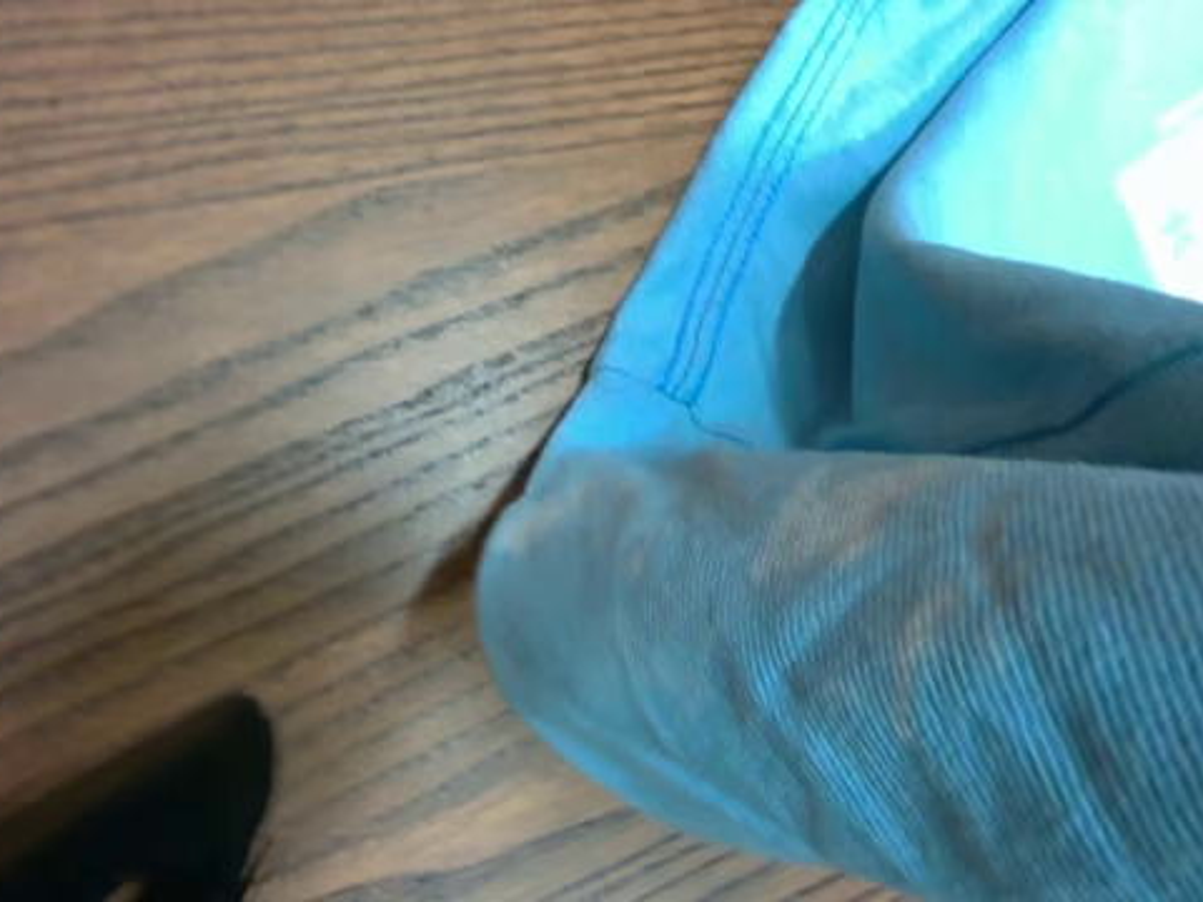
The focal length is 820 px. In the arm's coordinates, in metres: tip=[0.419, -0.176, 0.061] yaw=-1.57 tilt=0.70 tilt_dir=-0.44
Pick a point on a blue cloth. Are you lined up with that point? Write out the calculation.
Blue cloth: pixel (963, 575)
Going straight down, the gripper lands at: (640, 741)
Offset right in the image ≈ 0.016 m
Offset up in the image ≈ 0.019 m
Image right, in the arm's axes = (cos(yaw), sin(yaw)) = (cos(-1.57), sin(-1.57)) = (0.001, -1.000)
Image up, in the arm's axes = (-sin(yaw), cos(yaw)) = (1.000, 0.001)
Move = offset right × image right + offset up × image up = 0.016 × (0.001, -1.000) + 0.019 × (1.000, 0.001) = (0.019, -0.016) m
Target = tip + move = (0.419, -0.176) + (0.019, -0.016) = (0.438, -0.192) m
Length of the move = √(0.019² + (-0.016)²) = 0.025 m
Lined up (within 0.02 m)? 0.025 ≥ 0.02, so no
